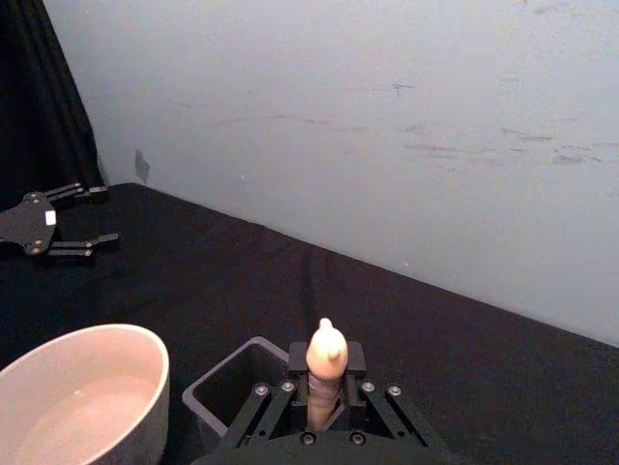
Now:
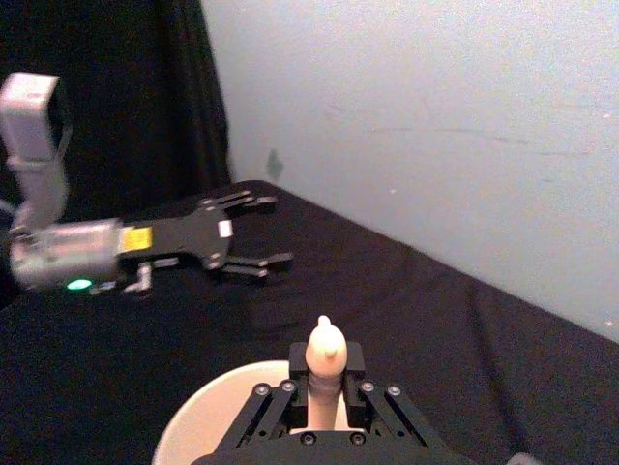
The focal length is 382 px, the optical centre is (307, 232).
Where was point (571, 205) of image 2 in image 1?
[366, 172]
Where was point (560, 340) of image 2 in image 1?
[370, 282]
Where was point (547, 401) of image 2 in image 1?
[351, 328]
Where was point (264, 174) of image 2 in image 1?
[134, 176]
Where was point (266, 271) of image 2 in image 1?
[91, 251]
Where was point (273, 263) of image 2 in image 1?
[100, 243]
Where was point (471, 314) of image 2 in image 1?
[305, 273]
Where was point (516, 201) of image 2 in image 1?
[331, 174]
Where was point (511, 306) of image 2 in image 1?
[338, 263]
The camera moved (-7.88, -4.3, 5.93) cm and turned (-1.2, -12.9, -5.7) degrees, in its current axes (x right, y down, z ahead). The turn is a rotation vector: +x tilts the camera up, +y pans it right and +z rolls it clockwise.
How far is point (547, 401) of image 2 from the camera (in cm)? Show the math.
Match in image 1: (351, 328)
Lens distortion: small
Without the rotation = (351, 328) rotated by (1.2, 12.9, 5.7) degrees = (431, 333)
Parallax in x = 431 − 547 = -116 px
Pixels from centre = 431 − 307 = 124 px
Depth = (focal length × move right − pixels from centre × move ahead) ÷ parallax = (382 × (-7.88) − 124 × 5.93) ÷ (-116) = (-3010.16 − 735.32) ÷ (-116) = -3745.48 ÷ (-116) = 32.3 cm
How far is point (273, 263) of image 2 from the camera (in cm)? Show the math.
Match in image 1: (100, 243)
Lens distortion: small
Without the rotation = (100, 243) rotated by (1.2, 12.9, 5.7) degrees = (201, 220)
Parallax in x = 201 − 273 = -72 px
Pixels from centre = 201 − 307 = -106 px
Depth = (focal length × move right − pixels from centre × move ahead) ÷ parallax = (382 × (-7.88) − (-106) × 5.93) ÷ (-72) = (-3010.16 − (-628.58)) ÷ (-72) = -2381.58 ÷ (-72) = 33.1 cm
